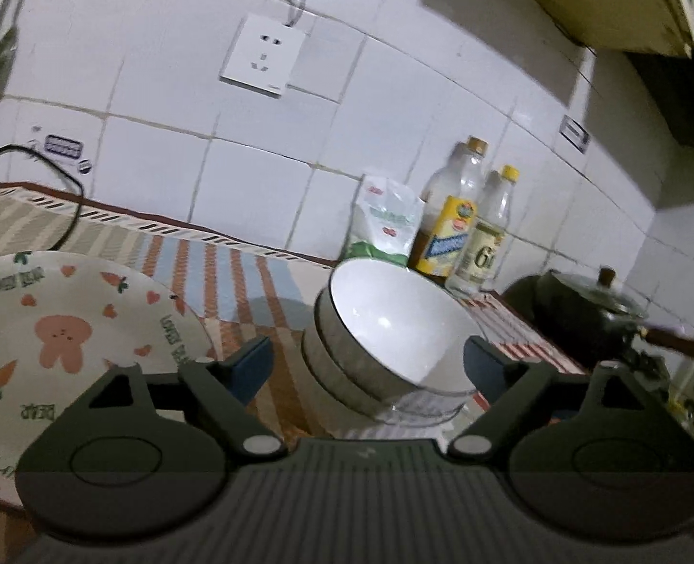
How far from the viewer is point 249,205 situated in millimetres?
486

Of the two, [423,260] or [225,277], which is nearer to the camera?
[225,277]

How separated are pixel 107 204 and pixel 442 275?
52.8 cm

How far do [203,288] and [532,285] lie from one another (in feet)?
2.265

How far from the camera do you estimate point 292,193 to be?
0.499 m

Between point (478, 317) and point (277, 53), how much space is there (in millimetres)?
496

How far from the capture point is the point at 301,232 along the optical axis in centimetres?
53.4

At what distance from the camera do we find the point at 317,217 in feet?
1.744

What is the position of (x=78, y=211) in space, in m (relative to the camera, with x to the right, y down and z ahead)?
(-0.311, -0.075, 0.322)

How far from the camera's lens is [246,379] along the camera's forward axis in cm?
12.1

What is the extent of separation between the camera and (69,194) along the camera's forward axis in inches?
14.58

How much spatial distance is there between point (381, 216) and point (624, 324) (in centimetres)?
50.3

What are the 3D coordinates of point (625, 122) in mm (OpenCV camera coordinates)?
(745, -414, 675)

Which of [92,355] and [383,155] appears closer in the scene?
[92,355]

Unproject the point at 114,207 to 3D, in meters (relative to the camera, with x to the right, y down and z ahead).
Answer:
(-0.316, -0.095, 0.405)

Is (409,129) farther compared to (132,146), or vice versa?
(409,129)

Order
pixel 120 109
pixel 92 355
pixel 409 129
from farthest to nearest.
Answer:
pixel 409 129, pixel 120 109, pixel 92 355

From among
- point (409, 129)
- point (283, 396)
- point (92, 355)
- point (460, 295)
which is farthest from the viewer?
point (460, 295)

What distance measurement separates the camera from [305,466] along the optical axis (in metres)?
0.055

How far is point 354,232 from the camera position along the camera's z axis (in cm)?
54.7

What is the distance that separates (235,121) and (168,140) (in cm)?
9.5

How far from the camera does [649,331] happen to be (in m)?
0.479

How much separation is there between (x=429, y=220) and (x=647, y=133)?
866 millimetres
